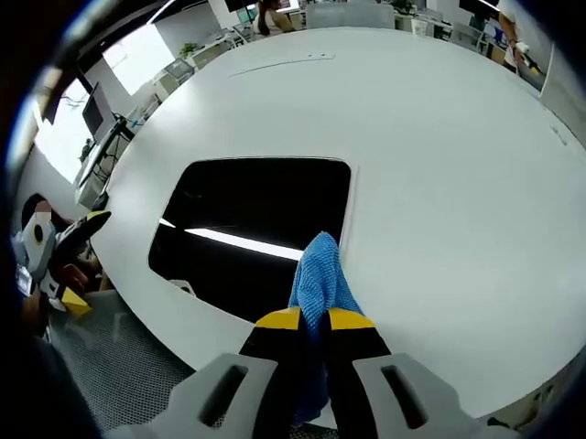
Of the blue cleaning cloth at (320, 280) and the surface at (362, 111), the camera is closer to the blue cleaning cloth at (320, 280).
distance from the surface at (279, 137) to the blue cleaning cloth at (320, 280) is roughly 18.0 cm
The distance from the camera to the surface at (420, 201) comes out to 14.7 cm.
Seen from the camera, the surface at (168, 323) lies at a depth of 15.0 cm.
